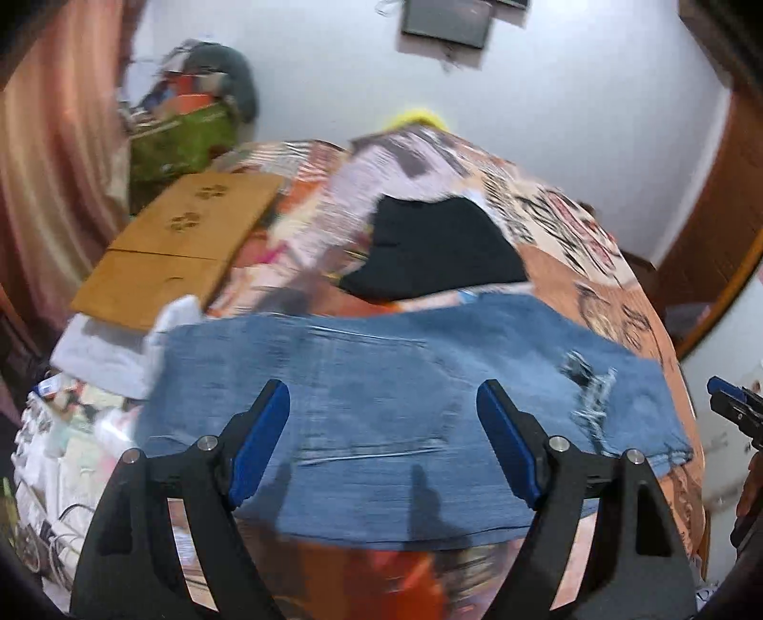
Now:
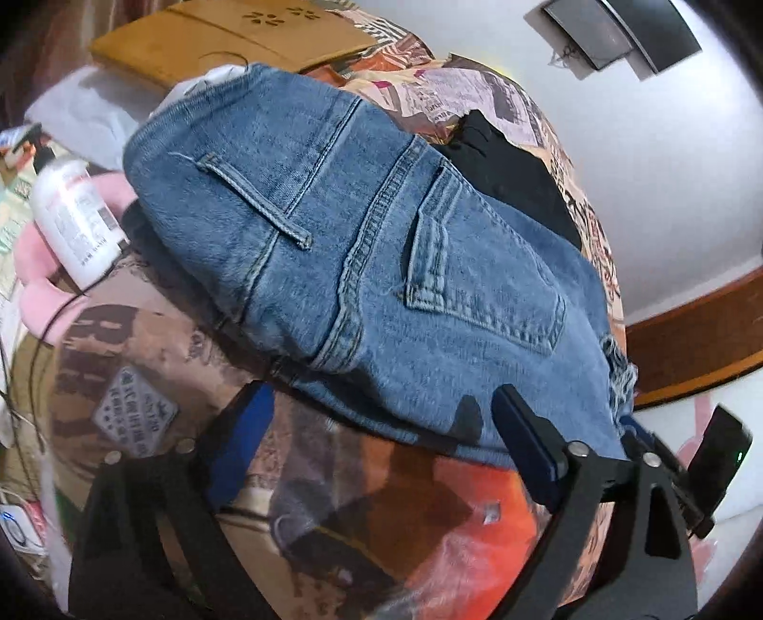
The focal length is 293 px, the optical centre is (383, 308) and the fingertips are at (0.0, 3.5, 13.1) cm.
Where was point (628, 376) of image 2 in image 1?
[600, 387]
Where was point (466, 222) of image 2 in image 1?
[337, 371]
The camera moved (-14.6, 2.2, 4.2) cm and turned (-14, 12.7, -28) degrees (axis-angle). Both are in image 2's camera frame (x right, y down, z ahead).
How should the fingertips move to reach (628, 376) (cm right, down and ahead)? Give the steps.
Match in image 1: (600, 387)
Lens distortion: too large to triangulate
Estimated depth ≈ 20.9 cm
Right of the camera ≈ 24.5 cm
Down from the camera ≈ 6.8 cm
Offset = (right, down, depth) - fingertips = (24.5, 6.8, 20.9) - (0.0, 3.5, 13.1) = (24.5, 3.3, 7.8) cm
Between the fingers? no
